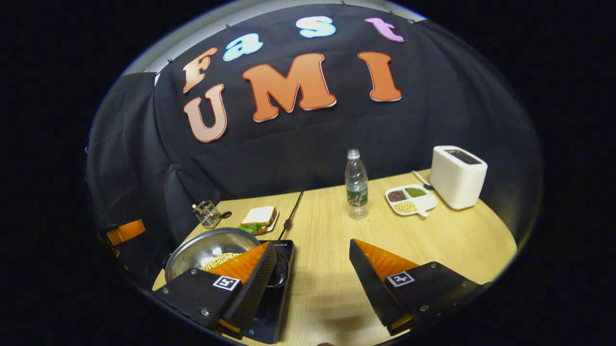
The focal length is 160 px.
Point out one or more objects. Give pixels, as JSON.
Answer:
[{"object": "table", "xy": [433, 240]}, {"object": "water bottle", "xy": [356, 184]}, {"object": "black induction cooktop", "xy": [276, 281]}]

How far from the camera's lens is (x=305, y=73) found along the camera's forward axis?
0.494 m

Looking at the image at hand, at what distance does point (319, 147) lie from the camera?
2.100 ft

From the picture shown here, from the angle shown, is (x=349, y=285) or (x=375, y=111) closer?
(x=349, y=285)

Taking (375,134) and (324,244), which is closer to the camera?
(324,244)

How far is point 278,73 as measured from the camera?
497 millimetres

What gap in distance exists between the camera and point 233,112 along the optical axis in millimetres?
582

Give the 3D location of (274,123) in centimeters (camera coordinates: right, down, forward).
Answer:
(-14.4, -25.7, 60.1)

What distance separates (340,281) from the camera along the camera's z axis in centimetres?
24.9

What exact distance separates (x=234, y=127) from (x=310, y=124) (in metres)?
0.352

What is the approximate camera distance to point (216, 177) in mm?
749

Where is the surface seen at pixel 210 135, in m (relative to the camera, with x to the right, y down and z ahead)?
(-0.503, -0.238, 0.639)

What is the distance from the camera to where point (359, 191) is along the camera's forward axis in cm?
39.8

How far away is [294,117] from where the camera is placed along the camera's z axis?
23.11 inches

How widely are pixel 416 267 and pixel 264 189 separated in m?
0.751

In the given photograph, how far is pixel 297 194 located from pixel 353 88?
0.565 m

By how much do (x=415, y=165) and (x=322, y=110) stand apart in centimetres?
55.1
